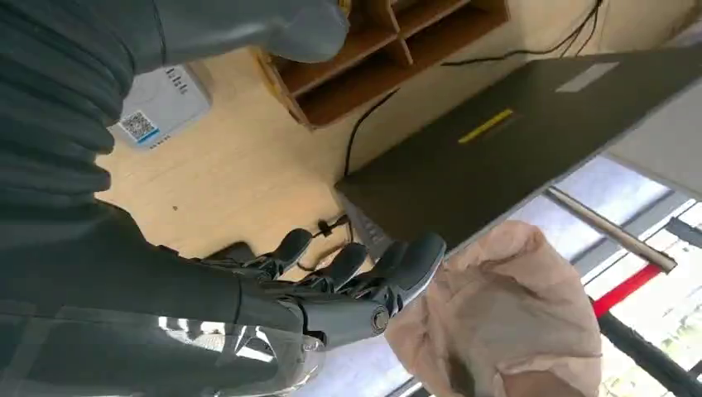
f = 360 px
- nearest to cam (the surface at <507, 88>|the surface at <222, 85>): the surface at <222, 85>
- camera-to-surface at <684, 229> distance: 326 cm
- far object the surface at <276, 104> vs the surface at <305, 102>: the surface at <276, 104>
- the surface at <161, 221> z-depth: 41 cm
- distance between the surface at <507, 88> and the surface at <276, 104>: 32 cm
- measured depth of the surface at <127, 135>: 32 cm
